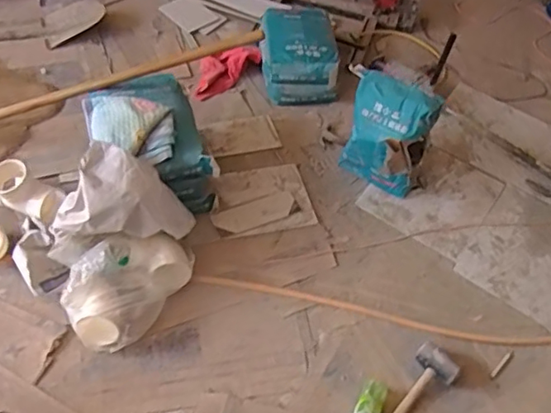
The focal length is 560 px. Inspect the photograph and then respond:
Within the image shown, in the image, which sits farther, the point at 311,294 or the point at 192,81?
the point at 192,81

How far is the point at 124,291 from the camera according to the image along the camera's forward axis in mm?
1519

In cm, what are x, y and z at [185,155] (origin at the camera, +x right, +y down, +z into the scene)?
(-26.2, -14.8, 162.4)

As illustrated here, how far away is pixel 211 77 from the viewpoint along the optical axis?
2.192 meters

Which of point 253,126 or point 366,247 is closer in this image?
point 366,247

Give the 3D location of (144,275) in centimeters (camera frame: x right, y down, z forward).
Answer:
(-36.4, 19.2, 155.4)

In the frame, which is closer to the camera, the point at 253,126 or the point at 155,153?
the point at 155,153

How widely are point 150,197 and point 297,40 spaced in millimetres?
991

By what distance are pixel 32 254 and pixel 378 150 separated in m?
1.103

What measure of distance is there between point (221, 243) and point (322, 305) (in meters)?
0.371

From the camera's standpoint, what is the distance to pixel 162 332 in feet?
5.183

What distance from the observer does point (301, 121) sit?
214.2 centimetres

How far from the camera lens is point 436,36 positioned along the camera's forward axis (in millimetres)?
2636

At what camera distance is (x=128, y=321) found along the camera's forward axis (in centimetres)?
151.6

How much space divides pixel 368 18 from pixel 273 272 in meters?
1.396

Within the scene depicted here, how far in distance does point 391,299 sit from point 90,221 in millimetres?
918

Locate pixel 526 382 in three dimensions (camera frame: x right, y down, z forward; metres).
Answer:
(0.704, 0.494, 1.564)

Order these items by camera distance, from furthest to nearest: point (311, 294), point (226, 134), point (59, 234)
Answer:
point (226, 134), point (311, 294), point (59, 234)

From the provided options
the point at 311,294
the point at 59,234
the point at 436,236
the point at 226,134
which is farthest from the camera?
the point at 226,134

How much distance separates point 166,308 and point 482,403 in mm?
909

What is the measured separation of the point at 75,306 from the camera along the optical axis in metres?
1.484

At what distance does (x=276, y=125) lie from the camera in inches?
83.88

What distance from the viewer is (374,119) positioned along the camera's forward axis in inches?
71.26
